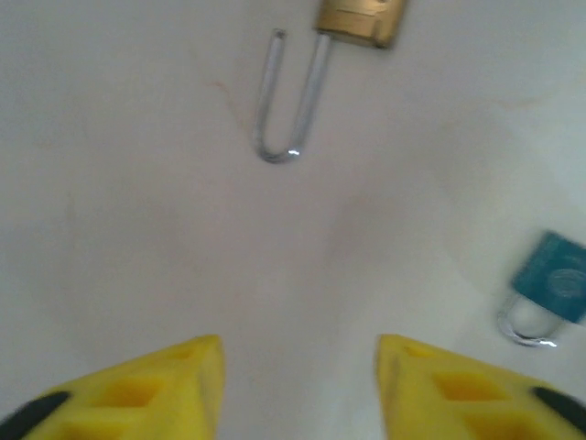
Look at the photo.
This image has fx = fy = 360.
Should a stitched panorama frame go on the right or left edge to reveal more space on the side of the gripper opposite the small teal padlock at 550,280?
left
In a horizontally flipped copy of this photo, which side would the brass padlock at 357,22 be on compared with the small teal padlock at 550,280, right or left?
right
Rotating the picture 90 degrees counterclockwise, which would sit farther left, the small teal padlock at 550,280 or the brass padlock at 357,22?
the brass padlock
